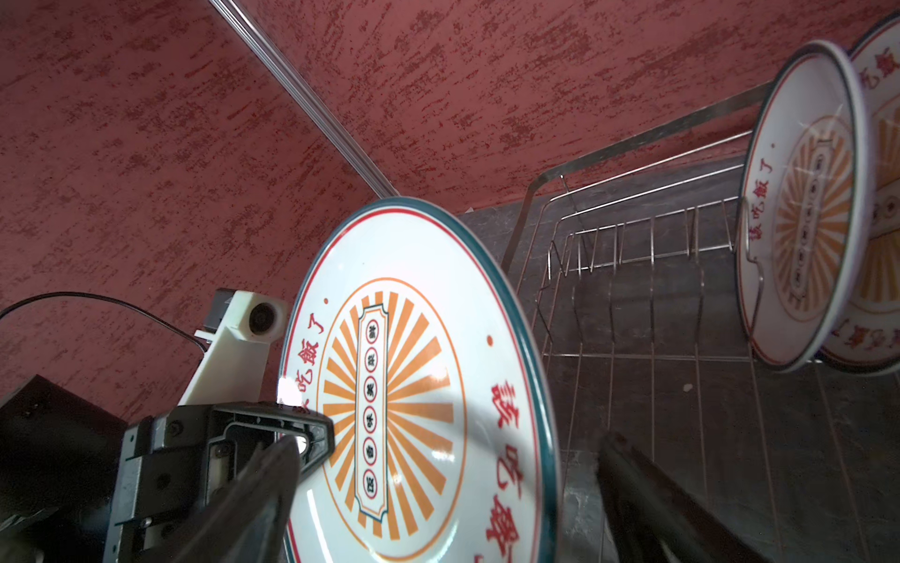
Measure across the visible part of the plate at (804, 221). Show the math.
Actual size ≈ 16.3 cm
Edges: (797, 368), (813, 42)
Apparent size = √((813 − 797)² + (368 − 42)²) = 326 px
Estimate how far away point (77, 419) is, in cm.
19.4
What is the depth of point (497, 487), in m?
0.09
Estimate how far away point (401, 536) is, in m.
0.12
